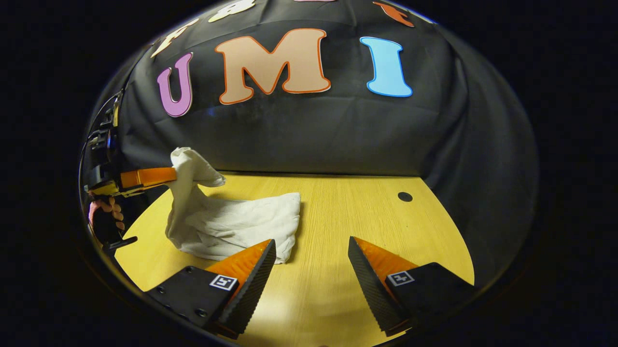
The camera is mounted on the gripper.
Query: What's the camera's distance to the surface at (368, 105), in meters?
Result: 0.414m
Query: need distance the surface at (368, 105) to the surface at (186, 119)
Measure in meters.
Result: 0.698m
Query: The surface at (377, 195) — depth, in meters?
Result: 0.487m
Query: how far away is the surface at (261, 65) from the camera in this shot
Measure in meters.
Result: 0.335m
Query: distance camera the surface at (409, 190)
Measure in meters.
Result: 0.497m
